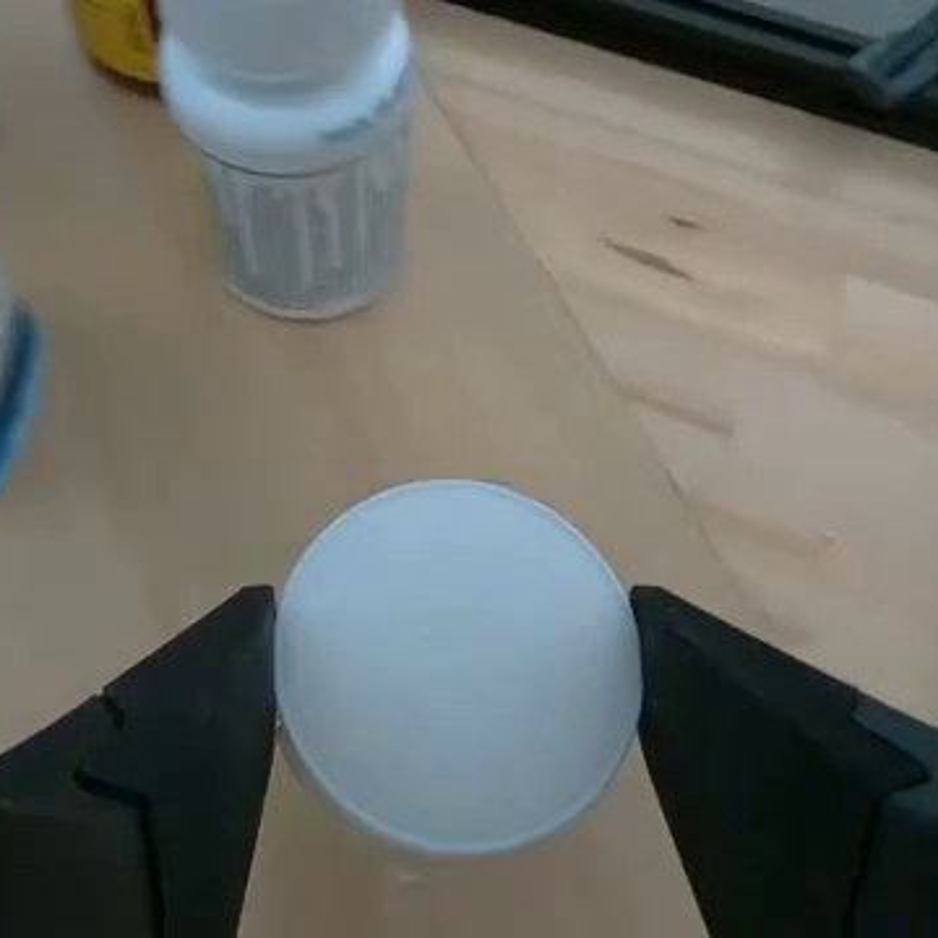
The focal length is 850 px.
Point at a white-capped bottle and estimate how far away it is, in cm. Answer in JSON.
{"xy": [287, 69], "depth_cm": 14.7}
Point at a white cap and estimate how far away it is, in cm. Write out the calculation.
Location: (459, 678)
Opposite edges: (458, 483), (458, 853)
Apparent size = 853 − 483 = 370 px
True size ≈ 4.3 cm
Depth = focal length × true size ÷ apparent size = 850 × 4.3 ÷ 370 = 9.9 cm
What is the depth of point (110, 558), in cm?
19.4
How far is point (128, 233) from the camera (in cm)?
22.6
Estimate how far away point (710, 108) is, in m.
0.303
